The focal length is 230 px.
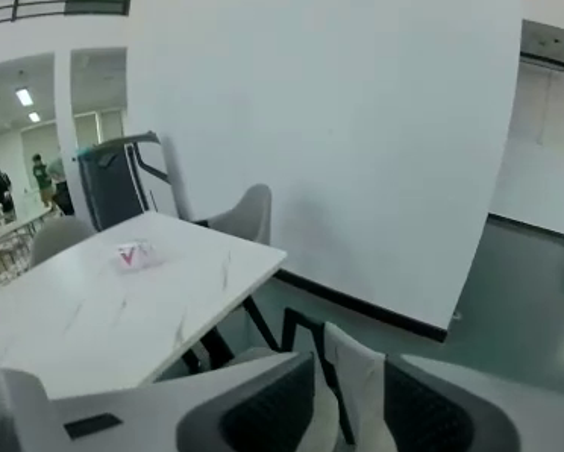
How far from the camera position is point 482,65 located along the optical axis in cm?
54.0

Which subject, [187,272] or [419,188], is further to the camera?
[419,188]

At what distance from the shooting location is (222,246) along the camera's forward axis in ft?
2.071

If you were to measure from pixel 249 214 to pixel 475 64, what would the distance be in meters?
1.087

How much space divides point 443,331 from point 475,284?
2.448ft

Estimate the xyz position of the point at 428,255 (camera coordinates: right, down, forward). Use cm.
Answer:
(67.6, 13.4, 91.7)

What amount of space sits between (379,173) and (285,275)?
0.997 m

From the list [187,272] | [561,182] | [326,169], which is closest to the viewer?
[187,272]

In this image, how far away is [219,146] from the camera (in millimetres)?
1667

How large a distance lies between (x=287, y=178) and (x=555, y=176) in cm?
357.4

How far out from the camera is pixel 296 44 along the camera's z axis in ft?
3.361

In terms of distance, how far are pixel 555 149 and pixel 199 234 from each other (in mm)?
3975

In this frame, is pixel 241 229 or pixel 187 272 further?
pixel 241 229

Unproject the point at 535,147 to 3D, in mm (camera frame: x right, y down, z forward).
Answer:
(3229, -1184, 1781)

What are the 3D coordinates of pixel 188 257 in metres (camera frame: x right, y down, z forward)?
(-0.241, 0.076, 0.599)

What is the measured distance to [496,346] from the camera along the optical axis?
2.672 feet

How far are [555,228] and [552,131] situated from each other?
1426 mm

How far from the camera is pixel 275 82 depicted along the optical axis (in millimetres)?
1186

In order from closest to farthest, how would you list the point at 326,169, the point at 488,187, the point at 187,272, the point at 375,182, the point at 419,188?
the point at 187,272 < the point at 488,187 < the point at 419,188 < the point at 375,182 < the point at 326,169

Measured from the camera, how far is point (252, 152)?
1.464 metres

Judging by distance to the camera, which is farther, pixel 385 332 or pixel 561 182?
pixel 561 182

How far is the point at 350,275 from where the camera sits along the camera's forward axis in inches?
49.88

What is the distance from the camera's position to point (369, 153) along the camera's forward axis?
38.21 inches
